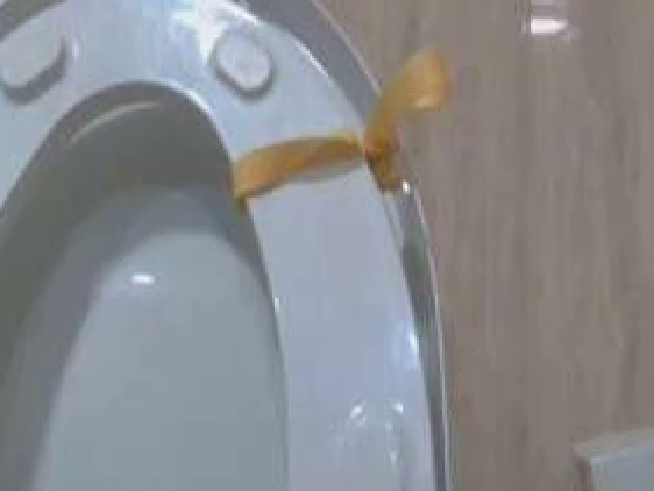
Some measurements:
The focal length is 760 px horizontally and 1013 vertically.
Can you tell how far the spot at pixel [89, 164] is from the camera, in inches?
20 inches, roughly.
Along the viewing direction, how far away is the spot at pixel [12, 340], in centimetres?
49 centimetres.
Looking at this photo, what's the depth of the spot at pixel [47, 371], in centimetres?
The camera is 50 centimetres from the spot at pixel [47, 371].
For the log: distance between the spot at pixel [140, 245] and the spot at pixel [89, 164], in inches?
My estimate is 2 inches.
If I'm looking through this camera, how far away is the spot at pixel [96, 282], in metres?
About 0.52 metres.
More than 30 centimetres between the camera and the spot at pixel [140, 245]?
yes
